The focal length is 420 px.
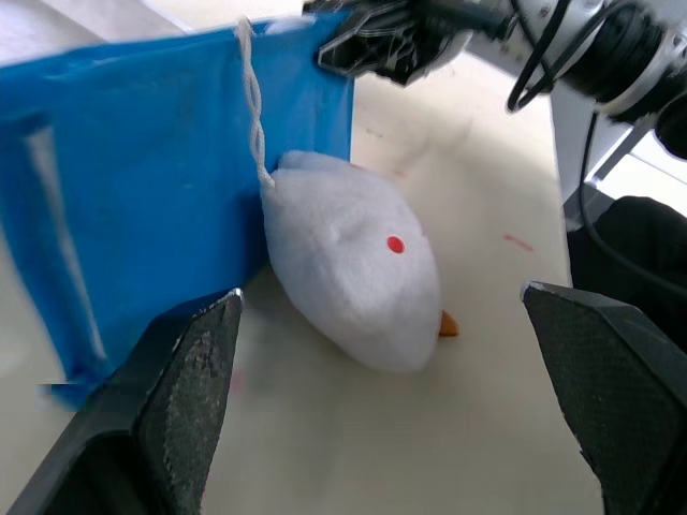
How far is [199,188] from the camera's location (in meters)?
0.119

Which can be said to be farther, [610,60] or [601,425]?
[610,60]

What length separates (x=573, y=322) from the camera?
0.263 feet

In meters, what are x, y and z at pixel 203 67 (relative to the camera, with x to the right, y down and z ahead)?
(-0.036, -0.048, 0.106)

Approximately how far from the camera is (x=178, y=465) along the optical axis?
0.063 meters

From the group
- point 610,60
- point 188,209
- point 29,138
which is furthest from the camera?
point 610,60

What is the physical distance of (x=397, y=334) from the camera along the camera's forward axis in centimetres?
13.3

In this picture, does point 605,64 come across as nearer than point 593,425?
No

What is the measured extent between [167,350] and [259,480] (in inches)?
2.74

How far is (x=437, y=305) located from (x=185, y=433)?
0.320 feet

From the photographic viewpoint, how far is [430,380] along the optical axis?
16.0 centimetres

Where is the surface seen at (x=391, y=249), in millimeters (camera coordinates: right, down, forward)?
(15, -3, 137)

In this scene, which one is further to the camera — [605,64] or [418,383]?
[605,64]

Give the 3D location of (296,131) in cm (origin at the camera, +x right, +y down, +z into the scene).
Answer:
(-1.9, -5.1, 17.2)

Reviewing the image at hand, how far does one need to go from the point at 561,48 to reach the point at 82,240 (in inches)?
11.56

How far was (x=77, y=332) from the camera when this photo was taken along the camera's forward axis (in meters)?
0.094

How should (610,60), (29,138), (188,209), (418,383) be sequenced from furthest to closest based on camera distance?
1. (610,60)
2. (418,383)
3. (188,209)
4. (29,138)

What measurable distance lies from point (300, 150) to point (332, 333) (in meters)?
0.075

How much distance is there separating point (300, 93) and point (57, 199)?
0.110 metres

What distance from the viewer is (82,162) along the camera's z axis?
0.268ft

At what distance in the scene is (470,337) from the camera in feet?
0.602

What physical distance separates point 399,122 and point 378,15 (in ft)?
0.480

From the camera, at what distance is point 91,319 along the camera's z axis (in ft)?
0.310
